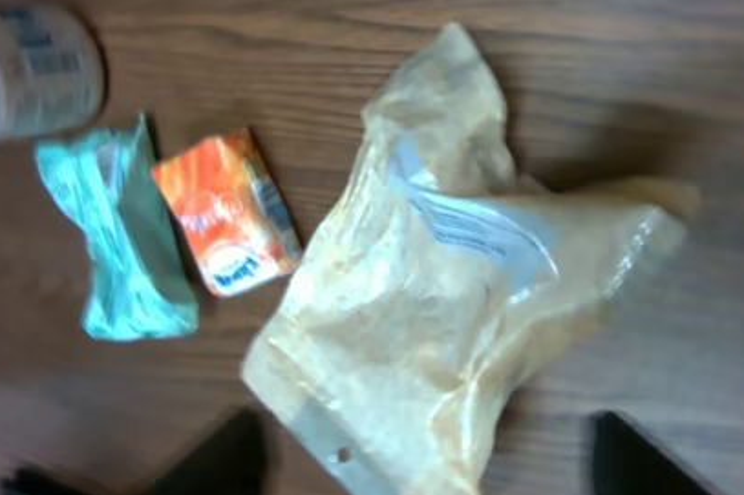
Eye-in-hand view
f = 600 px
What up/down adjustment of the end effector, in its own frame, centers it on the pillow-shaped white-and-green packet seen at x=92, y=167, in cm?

down: 3.5 cm

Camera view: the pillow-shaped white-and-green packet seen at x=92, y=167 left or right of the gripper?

left

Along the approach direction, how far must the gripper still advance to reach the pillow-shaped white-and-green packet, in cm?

around 22.8 cm

